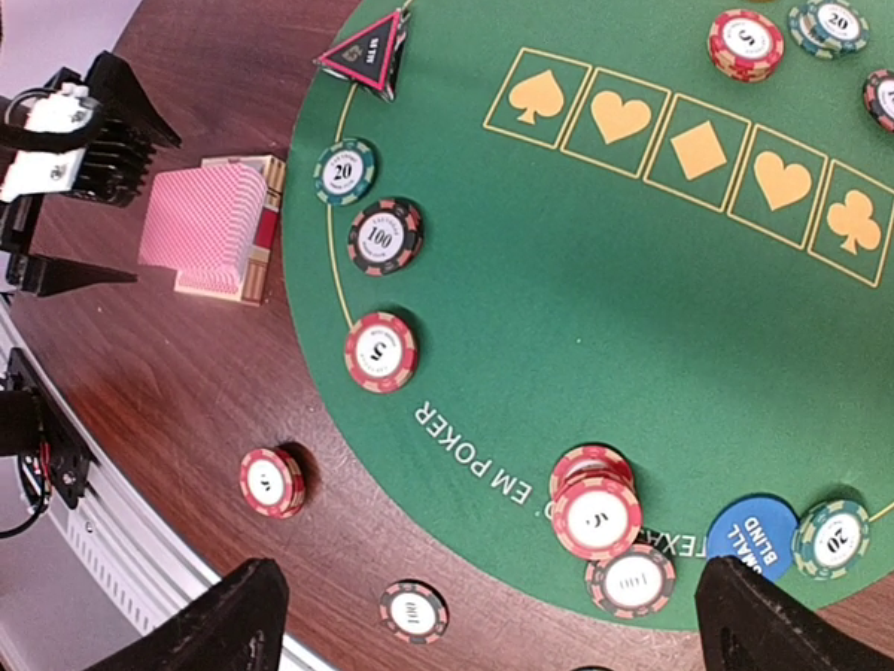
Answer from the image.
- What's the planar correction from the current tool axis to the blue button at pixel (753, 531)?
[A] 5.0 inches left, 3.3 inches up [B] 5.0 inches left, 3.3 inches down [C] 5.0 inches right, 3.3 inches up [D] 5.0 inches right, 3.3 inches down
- D
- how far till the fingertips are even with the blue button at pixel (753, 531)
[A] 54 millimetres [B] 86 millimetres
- B
